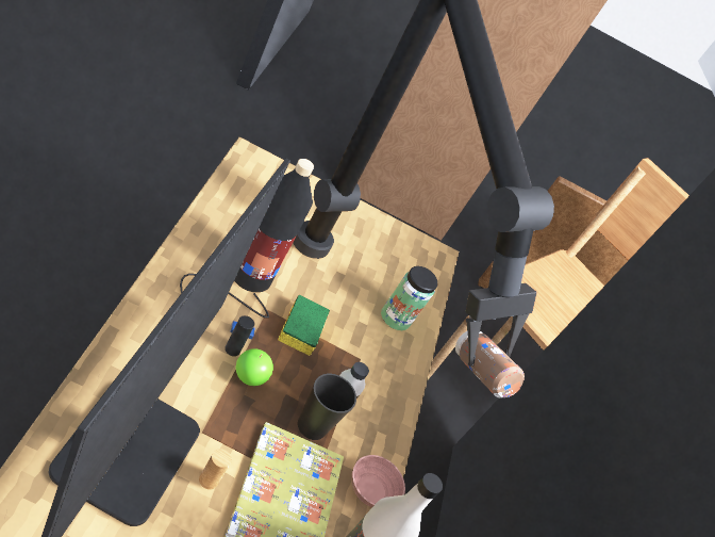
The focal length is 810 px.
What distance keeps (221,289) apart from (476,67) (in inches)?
20.98

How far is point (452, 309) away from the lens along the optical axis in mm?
2908

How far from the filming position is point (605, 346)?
181.2cm

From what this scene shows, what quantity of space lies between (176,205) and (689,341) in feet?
5.657

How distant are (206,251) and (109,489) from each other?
0.576 m

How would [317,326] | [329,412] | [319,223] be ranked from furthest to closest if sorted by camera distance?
1. [319,223]
2. [317,326]
3. [329,412]

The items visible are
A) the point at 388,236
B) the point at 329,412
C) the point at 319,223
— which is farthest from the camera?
the point at 388,236

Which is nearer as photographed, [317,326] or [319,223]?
[317,326]

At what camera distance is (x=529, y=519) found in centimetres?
174.6

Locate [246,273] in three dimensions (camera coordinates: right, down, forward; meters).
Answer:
(-0.221, 0.010, 1.605)

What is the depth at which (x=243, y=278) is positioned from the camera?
5.304 feet

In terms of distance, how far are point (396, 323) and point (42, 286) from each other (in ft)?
3.612

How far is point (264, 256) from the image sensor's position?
5.137 feet

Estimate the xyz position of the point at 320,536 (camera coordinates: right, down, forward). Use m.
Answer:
(-0.060, 0.432, 1.314)

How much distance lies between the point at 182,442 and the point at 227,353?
0.222 meters

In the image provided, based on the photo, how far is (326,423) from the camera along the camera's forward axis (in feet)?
4.606

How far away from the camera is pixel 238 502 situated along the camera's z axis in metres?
1.293

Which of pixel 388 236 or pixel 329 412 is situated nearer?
pixel 329 412

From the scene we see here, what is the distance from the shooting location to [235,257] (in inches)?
47.79

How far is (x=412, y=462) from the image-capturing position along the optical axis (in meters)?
2.371

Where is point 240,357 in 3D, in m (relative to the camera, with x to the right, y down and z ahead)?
(-0.209, 0.159, 1.452)

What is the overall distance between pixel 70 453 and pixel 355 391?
0.697 m

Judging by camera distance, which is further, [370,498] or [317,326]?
[317,326]
